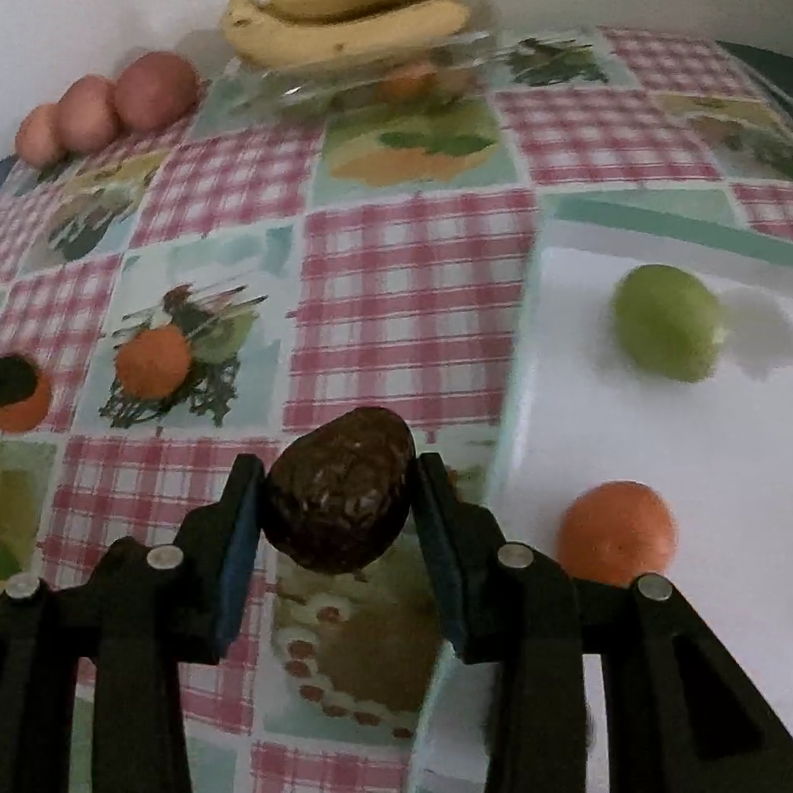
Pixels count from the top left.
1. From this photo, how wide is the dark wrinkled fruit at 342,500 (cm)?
That'd be about 3.5 centimetres.
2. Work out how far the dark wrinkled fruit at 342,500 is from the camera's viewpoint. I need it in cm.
Depth: 10.2 centimetres.
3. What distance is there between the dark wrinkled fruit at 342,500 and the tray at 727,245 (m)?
I get 0.203 metres.
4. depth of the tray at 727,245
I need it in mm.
It's roughly 161 millimetres from the lens.
